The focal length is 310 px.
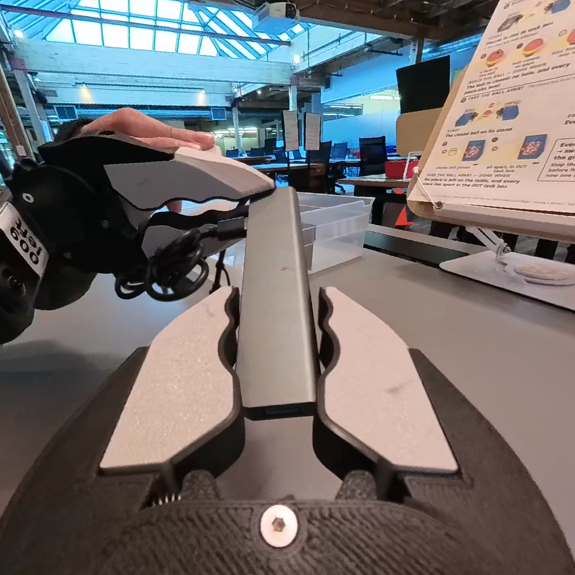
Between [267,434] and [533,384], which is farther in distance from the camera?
[533,384]

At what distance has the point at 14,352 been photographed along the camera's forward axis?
12.49 inches

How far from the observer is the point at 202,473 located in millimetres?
57

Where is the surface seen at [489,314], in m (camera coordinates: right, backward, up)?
(0.234, -0.365, -0.033)

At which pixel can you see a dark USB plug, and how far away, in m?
(229,226), 0.184 m

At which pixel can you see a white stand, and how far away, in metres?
(560, 277), 0.433 metres

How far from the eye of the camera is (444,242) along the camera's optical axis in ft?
2.140

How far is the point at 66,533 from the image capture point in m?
0.048

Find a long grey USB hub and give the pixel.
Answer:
(275, 259)

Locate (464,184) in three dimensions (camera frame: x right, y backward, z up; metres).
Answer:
(0.228, -0.416, 0.130)

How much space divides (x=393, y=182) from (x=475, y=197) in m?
1.746

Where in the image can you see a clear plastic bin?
(333,227)

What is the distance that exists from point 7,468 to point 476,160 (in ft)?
1.822

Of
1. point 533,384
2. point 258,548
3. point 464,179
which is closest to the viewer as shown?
point 258,548

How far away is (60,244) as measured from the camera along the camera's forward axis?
201mm

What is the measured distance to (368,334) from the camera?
9.9 cm

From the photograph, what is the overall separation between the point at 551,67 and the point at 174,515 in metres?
0.545

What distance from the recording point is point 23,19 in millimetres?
5184

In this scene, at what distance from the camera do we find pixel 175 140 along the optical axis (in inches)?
7.61

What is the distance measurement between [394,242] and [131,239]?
22.43 inches

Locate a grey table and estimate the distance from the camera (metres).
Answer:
[518, 379], 0.259 metres
